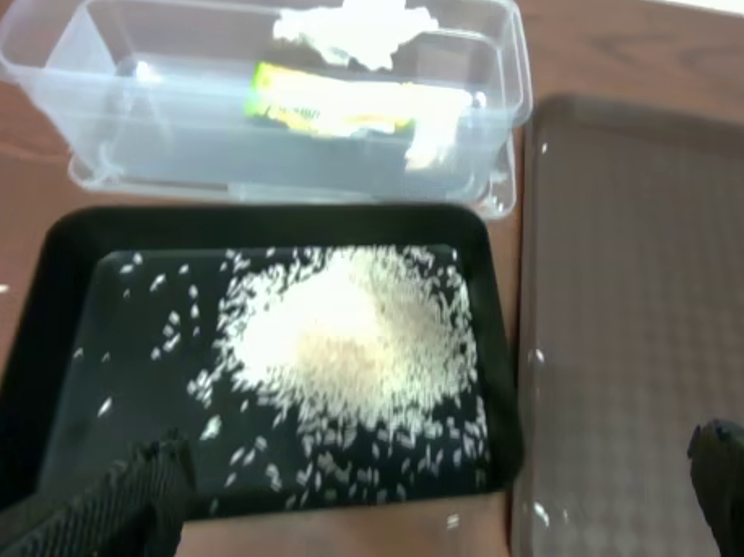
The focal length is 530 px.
Operator: How far ahead of the fingertips is the black tray at 86,323, measured along the gripper's pointing direction in mm?
Robot: 204
Operator: Fingertips: closer than 200 mm to the brown tray at 715,302? Yes or no?
Robot: no
Operator: Tell me if the black tray at 86,323 is further right than the fingers. Yes or no?
Robot: no
